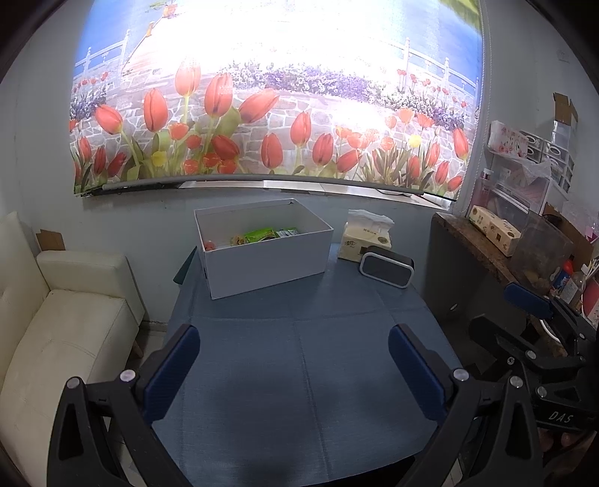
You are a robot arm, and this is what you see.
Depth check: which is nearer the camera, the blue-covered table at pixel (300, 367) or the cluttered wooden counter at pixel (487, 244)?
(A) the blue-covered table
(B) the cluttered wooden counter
(A) the blue-covered table

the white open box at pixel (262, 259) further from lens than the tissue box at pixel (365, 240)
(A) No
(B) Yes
(A) No

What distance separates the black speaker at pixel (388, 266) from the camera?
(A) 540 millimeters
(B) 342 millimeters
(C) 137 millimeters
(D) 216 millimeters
(A) 540 millimeters

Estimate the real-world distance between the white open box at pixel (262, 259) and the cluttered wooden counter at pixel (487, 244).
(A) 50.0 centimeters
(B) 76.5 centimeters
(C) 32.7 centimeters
(B) 76.5 centimeters

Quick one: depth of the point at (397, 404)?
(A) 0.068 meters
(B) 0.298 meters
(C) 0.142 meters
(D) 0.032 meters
(B) 0.298 meters

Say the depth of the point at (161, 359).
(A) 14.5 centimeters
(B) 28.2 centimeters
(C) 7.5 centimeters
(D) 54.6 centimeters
(C) 7.5 centimeters

